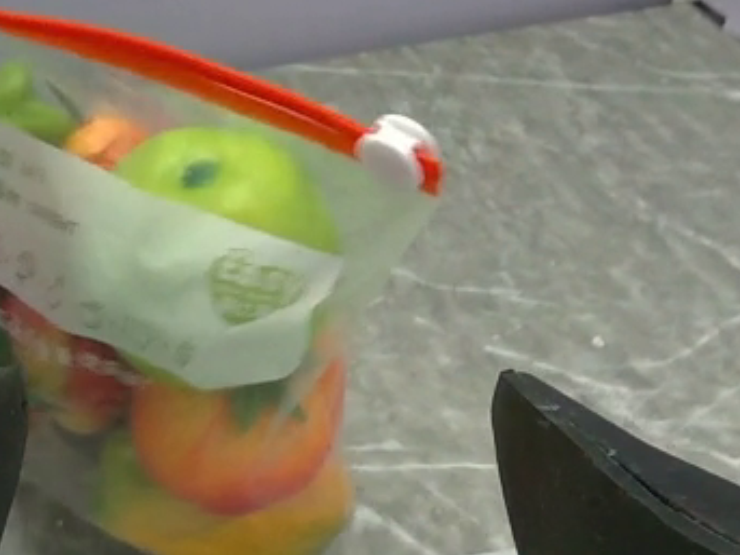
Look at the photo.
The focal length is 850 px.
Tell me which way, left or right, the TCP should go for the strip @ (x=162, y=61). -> Going by the photo, left.
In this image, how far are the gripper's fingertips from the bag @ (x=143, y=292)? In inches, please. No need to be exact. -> roughly 4 inches
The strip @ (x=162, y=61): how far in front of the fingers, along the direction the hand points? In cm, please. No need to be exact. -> 10 centimeters ahead.
